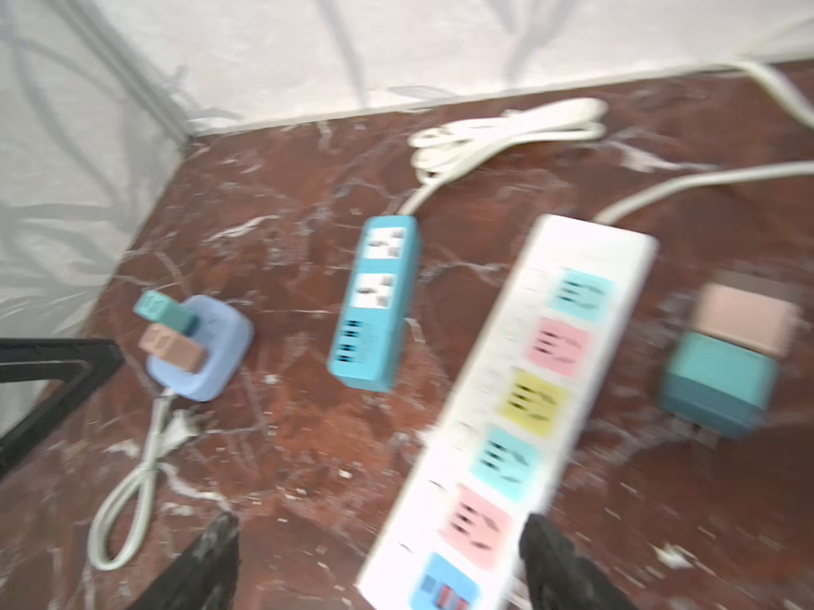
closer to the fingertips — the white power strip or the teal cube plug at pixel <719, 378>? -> white power strip
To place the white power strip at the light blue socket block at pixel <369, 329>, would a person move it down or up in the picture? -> up
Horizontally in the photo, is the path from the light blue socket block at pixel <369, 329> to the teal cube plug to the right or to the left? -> right
